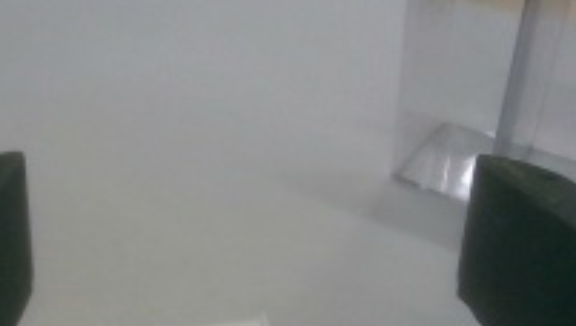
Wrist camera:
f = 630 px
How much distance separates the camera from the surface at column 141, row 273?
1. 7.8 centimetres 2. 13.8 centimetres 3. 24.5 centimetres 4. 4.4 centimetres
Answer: 3
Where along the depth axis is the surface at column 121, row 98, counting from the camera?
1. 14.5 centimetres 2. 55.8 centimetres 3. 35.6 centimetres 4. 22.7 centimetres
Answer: 3
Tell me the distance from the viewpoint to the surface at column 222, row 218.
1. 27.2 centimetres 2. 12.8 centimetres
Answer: 1
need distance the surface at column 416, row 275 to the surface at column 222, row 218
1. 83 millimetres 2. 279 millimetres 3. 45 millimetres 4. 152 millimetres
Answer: 1
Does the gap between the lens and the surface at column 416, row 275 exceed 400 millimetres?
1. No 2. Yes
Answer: 1
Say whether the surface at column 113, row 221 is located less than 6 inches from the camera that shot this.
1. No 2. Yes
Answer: 1
